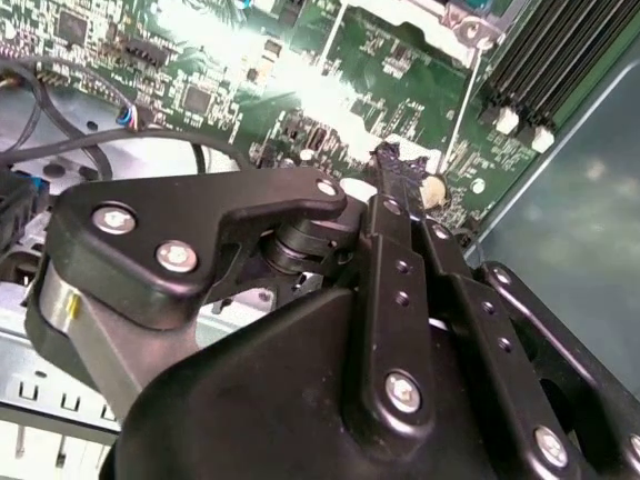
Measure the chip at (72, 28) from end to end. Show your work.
True size ≈ 1.2 cm
Edge pixels: (56, 24), (85, 32)
Size in the image = sqrt((85 - 56)^2 + (32 - 24)^2) = 30 px
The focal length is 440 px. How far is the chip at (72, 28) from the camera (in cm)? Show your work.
Distance from the camera = focal length * true size / size in the image = 440 * 1.2 / 30 = 17.6 cm
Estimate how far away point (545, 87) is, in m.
0.200
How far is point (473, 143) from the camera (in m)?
0.221
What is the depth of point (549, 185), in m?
0.211
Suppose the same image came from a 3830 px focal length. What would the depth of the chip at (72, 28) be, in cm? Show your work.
Distance from the camera = focal length * true size / size in the image = 3830 * 1.2 / 30 = 153.2 cm
